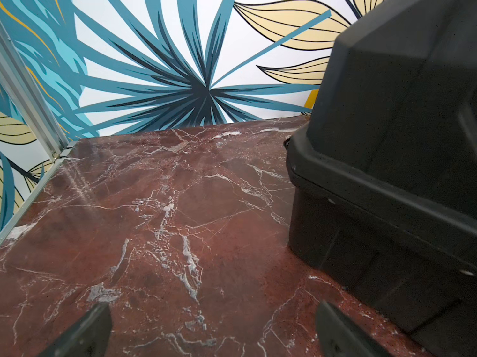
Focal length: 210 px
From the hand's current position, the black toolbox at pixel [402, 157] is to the right.
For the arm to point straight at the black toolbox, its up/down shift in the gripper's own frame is 5.7 centimeters up.
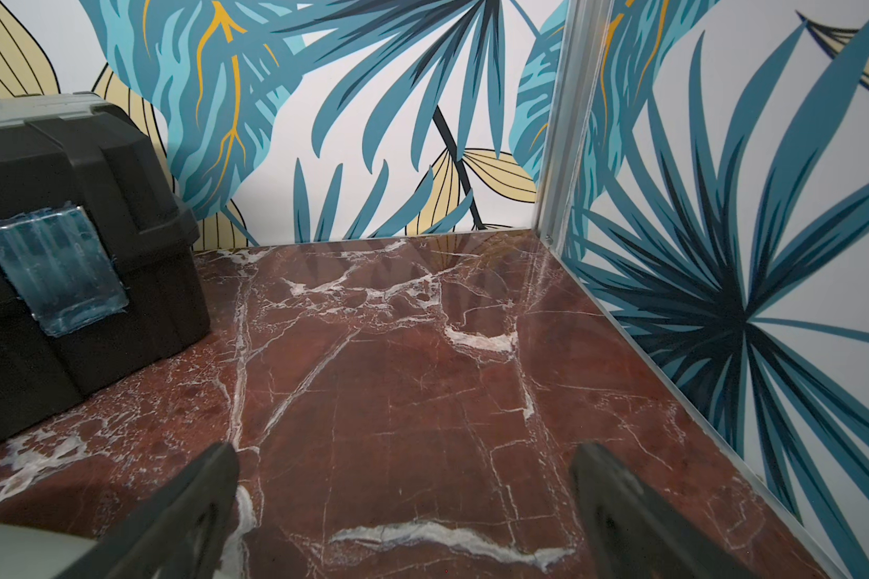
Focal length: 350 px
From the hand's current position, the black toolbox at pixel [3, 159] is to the left.
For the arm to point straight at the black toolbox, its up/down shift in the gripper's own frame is 4.5 centimeters up.
